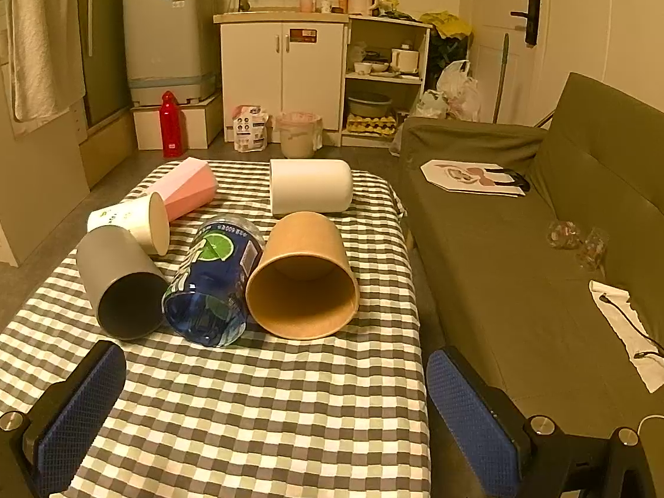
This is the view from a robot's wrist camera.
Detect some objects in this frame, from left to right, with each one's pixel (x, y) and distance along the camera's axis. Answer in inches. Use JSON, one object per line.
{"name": "dark gray cup", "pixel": [124, 289], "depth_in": 12.6}
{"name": "white paper cup", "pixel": [144, 217], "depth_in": 13.9}
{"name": "red bottle", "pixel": [169, 111], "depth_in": 73.9}
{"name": "pink box", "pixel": [192, 184], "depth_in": 17.7}
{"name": "blue plastic bottle", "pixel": [204, 302], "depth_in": 10.5}
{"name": "trash can", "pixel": [300, 133], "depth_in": 72.1}
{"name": "white cylindrical container", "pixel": [321, 186], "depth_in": 17.2}
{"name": "white cylindrical container", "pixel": [404, 60], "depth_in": 75.0}

